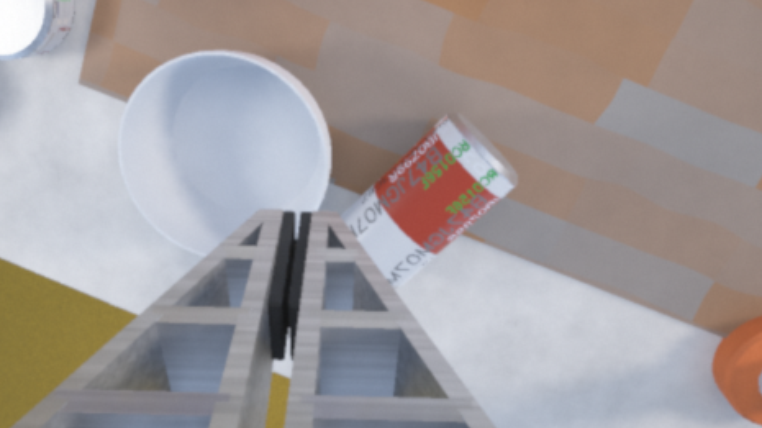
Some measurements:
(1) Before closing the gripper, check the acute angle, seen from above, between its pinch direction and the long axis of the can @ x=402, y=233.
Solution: 48 degrees
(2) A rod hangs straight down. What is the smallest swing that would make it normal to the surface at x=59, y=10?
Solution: 88 degrees
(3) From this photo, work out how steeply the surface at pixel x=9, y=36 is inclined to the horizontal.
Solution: 0 degrees
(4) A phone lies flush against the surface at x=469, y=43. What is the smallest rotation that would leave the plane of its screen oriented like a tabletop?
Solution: 0 degrees
